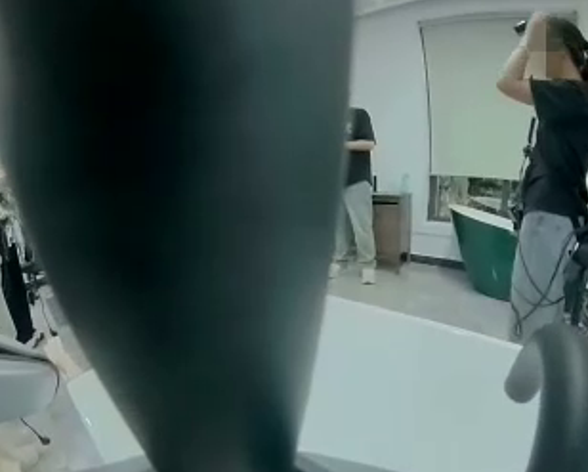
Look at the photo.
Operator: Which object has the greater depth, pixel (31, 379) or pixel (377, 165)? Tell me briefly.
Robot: Pixel (377, 165).
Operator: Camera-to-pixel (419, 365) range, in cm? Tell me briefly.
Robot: 54.4 cm.
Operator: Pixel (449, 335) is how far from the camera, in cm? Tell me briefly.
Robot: It's 61.7 cm away.
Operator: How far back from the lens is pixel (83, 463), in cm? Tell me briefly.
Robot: 66.9 cm or so.
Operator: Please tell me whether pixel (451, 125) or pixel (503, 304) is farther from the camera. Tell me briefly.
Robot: Pixel (451, 125) is more distant.
